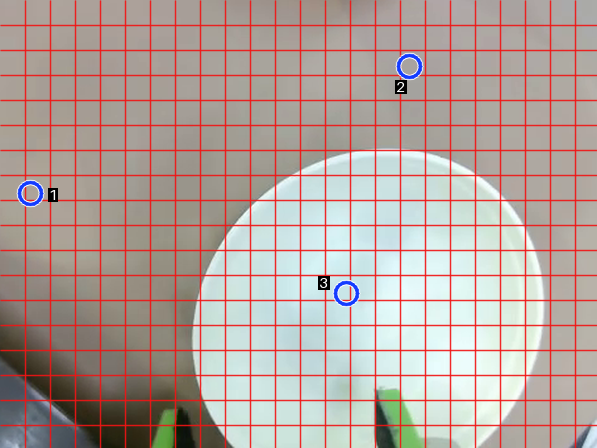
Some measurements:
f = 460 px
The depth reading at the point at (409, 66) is 0.161 m.
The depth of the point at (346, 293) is 0.143 m.
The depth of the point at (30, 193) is 0.139 m.
